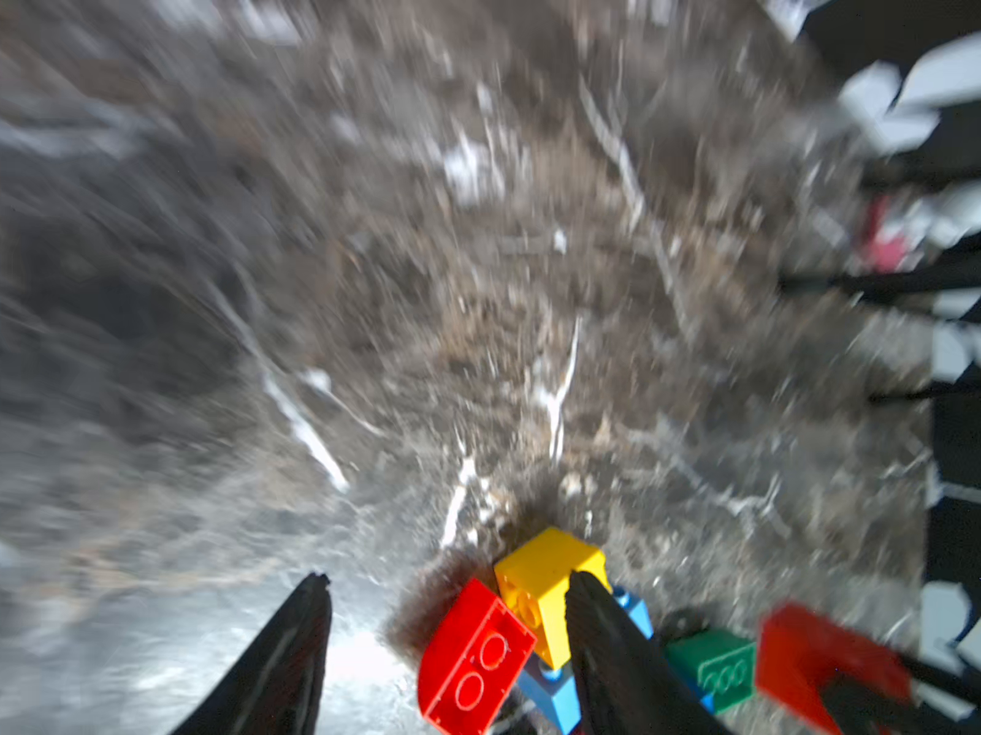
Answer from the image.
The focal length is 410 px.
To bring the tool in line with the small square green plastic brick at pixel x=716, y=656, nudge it right.
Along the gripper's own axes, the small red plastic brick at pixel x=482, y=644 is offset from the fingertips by 0.02 metres to the right, 0.09 metres down and 0.04 metres forward.
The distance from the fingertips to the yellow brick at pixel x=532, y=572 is 0.11 metres.
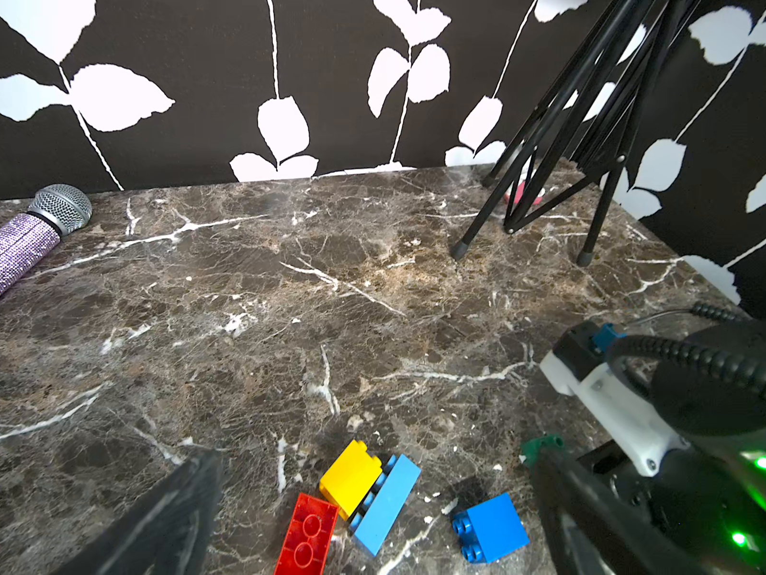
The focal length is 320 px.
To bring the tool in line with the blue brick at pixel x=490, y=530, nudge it right.
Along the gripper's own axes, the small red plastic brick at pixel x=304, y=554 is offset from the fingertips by 0.05 metres to the left, 0.18 metres down and 0.06 metres forward.
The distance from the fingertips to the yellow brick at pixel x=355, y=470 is 0.18 metres.
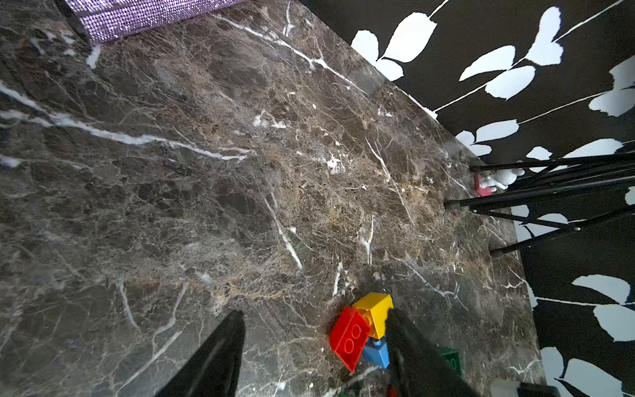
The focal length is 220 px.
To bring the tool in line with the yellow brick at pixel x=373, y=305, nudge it right.
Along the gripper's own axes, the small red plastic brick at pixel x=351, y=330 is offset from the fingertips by 0.04 metres to the right, 0.15 metres down and 0.09 metres forward.
